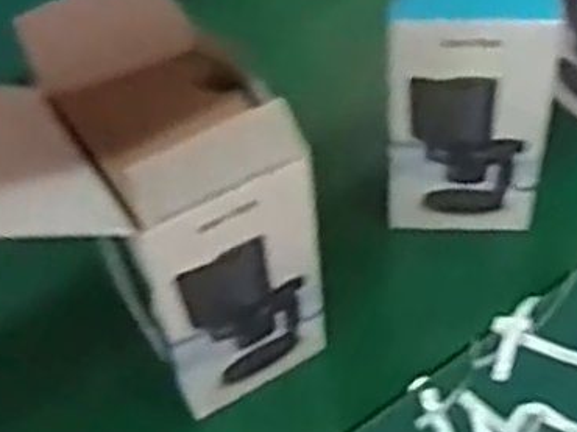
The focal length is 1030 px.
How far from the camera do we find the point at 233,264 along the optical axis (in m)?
0.678

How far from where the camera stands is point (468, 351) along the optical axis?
793mm

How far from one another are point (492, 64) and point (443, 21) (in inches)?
1.90

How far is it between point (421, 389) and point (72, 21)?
0.370 meters

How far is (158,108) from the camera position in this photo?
0.705 m

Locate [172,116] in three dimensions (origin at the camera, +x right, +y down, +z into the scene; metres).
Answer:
(-0.079, -0.068, 0.709)

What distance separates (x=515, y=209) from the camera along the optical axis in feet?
2.787

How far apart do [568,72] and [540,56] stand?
21.9cm

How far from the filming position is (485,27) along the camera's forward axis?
0.716 m

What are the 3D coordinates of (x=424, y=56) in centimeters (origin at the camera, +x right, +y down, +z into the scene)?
(9.6, -11.2, 72.8)

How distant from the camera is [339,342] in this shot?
114.7 centimetres

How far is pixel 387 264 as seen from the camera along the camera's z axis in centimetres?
111.4

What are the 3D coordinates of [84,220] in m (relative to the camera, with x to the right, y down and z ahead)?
(-0.117, 0.003, 0.598)

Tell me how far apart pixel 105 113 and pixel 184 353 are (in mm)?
175

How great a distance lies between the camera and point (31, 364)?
96.9 cm

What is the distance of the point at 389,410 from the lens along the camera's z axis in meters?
0.775
